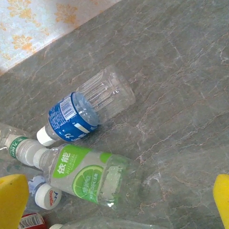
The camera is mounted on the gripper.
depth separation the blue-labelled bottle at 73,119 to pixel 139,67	4.8 cm
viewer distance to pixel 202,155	20.9 cm
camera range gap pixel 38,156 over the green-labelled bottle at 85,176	7.0 cm
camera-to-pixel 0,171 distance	30.1 cm
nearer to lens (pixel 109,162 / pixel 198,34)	pixel 109,162
